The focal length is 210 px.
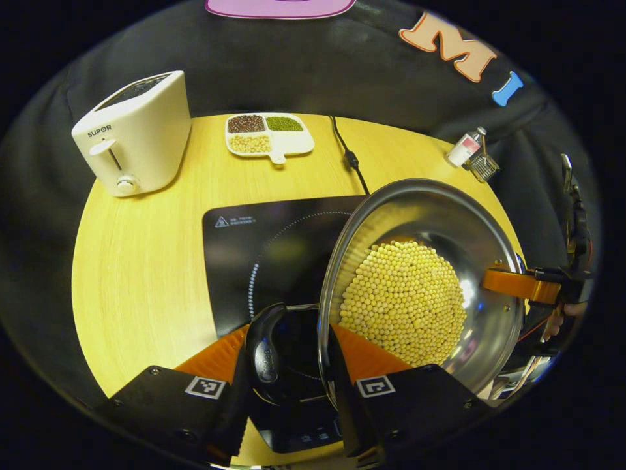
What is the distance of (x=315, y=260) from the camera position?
0.20 m

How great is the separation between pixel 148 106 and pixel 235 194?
0.18 m

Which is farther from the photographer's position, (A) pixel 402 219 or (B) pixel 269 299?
(A) pixel 402 219

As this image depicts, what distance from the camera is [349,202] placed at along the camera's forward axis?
24.5cm

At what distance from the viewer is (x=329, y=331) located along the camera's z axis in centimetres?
12.0

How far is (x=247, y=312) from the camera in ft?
0.53

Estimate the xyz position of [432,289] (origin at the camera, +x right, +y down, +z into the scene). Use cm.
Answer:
(13.1, 6.5, 19.2)

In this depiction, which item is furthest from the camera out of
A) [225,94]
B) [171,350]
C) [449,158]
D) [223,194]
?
[449,158]

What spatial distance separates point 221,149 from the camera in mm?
296

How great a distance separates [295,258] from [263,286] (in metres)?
0.04

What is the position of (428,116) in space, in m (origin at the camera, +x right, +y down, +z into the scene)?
(0.357, -0.399, 0.458)

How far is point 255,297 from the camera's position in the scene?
16.8 cm

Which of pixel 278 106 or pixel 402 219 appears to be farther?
pixel 278 106

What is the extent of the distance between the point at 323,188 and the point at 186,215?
0.20m

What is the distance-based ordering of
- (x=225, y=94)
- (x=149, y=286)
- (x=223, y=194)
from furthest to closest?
(x=225, y=94) → (x=223, y=194) → (x=149, y=286)

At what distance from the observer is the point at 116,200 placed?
0.20 m

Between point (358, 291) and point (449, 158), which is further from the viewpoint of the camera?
point (449, 158)

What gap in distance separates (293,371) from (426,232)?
0.672 feet

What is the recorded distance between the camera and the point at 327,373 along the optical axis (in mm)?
90

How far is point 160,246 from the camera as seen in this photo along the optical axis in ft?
0.65

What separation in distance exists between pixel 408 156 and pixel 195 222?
1.577 ft

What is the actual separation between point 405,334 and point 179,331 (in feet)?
0.74

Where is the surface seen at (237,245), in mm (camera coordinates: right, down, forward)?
(-70, 11, 185)
